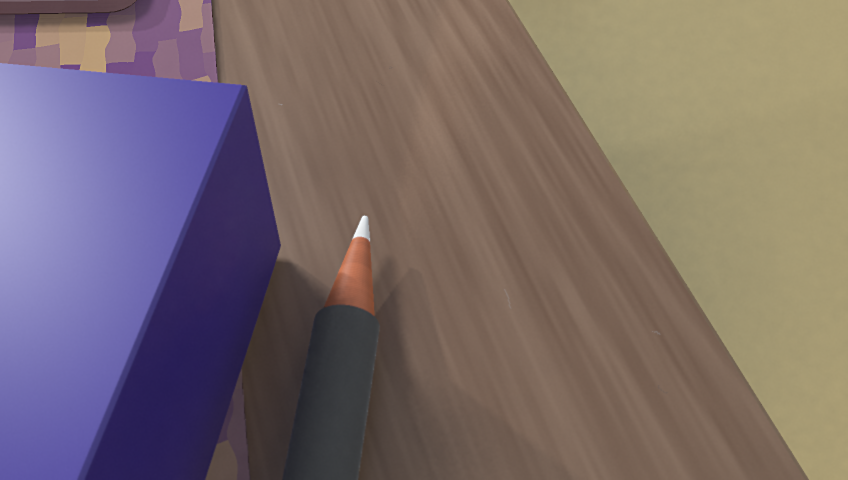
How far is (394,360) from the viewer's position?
0.236m

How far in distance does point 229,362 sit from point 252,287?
0.071 ft

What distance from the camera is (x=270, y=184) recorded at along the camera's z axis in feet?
0.907

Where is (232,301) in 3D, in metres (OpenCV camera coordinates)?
(-0.045, 0.015, 0.219)

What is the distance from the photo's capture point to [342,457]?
0.666 ft

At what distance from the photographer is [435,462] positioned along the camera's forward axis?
0.715 ft

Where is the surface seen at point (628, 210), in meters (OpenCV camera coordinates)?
(0.059, -0.009, 0.267)

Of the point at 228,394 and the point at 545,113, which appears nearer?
the point at 228,394

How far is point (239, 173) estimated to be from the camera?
21.4 centimetres

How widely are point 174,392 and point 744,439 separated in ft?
0.433

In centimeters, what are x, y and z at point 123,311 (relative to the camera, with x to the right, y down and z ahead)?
(-5.6, 1.3, 17.2)

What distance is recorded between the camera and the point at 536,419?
22.5 centimetres

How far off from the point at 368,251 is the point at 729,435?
101 millimetres

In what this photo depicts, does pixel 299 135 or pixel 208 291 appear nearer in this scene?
pixel 208 291

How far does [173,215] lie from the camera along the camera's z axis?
18.7cm

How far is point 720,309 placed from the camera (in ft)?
4.558

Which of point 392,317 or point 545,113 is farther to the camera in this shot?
point 545,113

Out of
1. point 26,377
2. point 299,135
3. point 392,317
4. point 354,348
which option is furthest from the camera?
point 299,135

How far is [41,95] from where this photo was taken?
0.211m

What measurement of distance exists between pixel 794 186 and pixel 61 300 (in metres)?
1.538

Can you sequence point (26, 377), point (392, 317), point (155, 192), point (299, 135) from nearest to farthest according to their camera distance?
point (26, 377) < point (155, 192) < point (392, 317) < point (299, 135)

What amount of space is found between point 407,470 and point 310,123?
0.403 ft

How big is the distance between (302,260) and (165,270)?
81 mm
